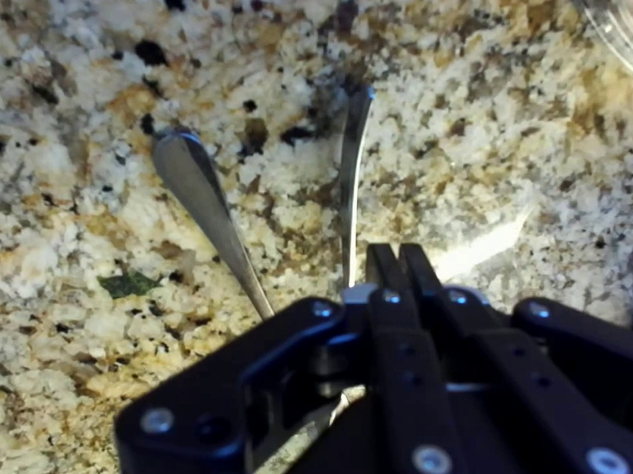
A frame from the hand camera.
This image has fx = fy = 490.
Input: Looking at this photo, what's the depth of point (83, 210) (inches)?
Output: 8.0 in
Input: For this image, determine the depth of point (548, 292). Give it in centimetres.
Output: 24.6 cm
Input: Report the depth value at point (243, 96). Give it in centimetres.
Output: 19.2 cm
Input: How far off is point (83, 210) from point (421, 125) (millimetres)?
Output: 144 mm
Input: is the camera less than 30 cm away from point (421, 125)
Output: yes
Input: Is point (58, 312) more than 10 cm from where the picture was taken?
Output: yes
